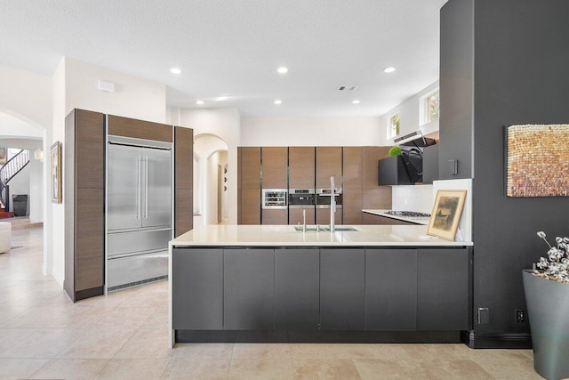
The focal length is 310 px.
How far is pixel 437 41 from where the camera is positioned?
3400 mm

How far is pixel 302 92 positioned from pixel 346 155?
5.80ft

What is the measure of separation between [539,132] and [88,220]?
4.45 metres

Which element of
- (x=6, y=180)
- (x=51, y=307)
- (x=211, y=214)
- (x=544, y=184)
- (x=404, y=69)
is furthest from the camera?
(x=6, y=180)

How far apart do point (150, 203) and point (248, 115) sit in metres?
3.40

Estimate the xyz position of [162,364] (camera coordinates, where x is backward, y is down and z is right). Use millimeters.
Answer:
(-2215, 1255, -881)

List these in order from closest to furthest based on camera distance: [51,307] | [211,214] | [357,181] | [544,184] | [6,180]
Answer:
[544,184] → [51,307] → [357,181] → [211,214] → [6,180]

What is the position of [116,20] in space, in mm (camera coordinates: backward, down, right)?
(-3016, -1657, -1644)

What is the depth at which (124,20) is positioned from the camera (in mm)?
2998

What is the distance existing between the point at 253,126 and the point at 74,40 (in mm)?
3897

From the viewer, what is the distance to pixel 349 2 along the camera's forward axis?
107 inches

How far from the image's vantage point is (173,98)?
219 inches

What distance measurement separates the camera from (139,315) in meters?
3.11

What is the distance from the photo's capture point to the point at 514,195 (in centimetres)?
235

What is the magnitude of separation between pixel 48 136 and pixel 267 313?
428 centimetres

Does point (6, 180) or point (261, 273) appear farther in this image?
point (6, 180)

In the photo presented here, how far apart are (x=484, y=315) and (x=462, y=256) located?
1.58 feet

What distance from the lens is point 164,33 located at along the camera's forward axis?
3232 millimetres

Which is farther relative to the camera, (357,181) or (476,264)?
(357,181)

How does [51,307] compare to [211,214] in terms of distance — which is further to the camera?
[211,214]

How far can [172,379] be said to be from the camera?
2.04 m

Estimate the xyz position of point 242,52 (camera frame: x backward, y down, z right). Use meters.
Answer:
(-3.71, -1.65, -0.51)

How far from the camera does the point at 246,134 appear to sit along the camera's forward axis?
6945 millimetres
